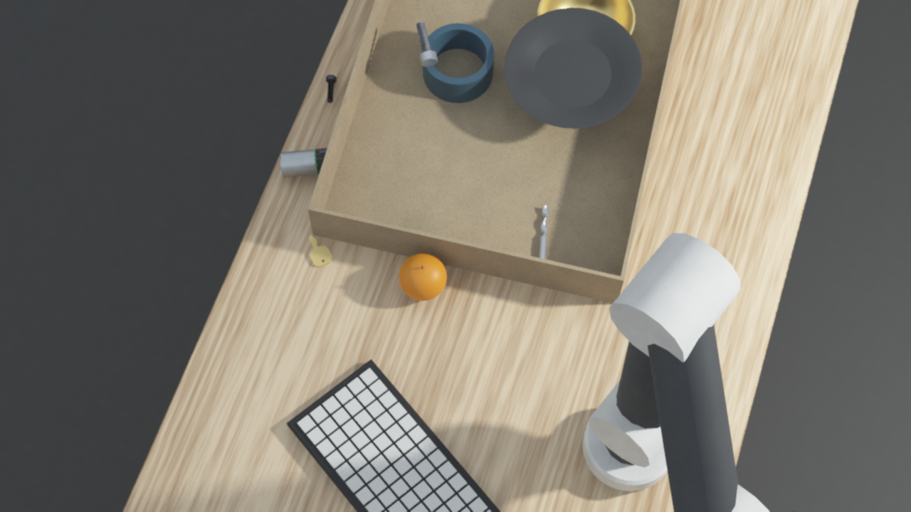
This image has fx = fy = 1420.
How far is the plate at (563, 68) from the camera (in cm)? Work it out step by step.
Real size ≈ 17.9 cm
Edge pixels: (504, 68), (641, 68)
Size in pixels = 641 − 504 = 137 px
Distance from the camera = focal length × real size / size in pixels = 1420 × 17.9 / 137 = 185.5 cm
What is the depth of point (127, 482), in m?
2.392
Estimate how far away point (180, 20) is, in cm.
277.1
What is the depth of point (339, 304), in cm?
180.0
